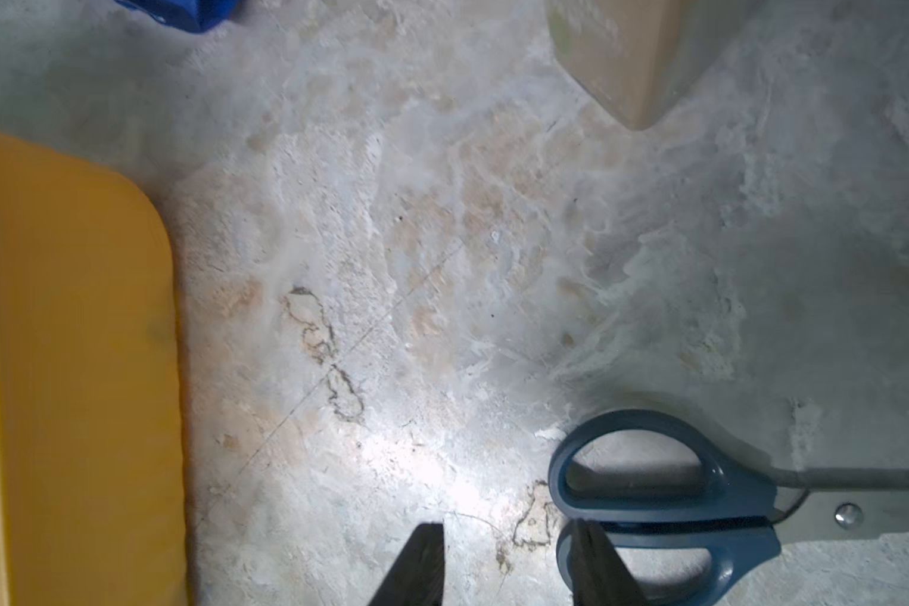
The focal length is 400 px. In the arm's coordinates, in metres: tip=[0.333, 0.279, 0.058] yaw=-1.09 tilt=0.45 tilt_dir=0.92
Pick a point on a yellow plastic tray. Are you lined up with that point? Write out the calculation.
Yellow plastic tray: at (50, 516)
Where the gripper would land: (526, 454)
Gap right in the picture ≈ -0.146 m
Gap up in the picture ≈ -0.012 m
Picture right, in the arm's axes = (cos(yaw), sin(yaw)) = (cos(-1.09), sin(-1.09)) = (0.462, -0.887)
Picture up, in the arm's axes = (-sin(yaw), cos(yaw)) = (0.887, 0.462)
Move = gap right × picture right + gap up × picture up = -0.146 × (0.462, -0.887) + (-0.012) × (0.887, 0.462) = (-0.078, 0.124) m
Target = tip + move = (0.333, 0.279) + (-0.078, 0.124) = (0.255, 0.403) m
Distance to move = √((-0.078)² + 0.124²) = 0.146 m
Lined up (within 0.02 m)? 0.146 ≥ 0.02, so no
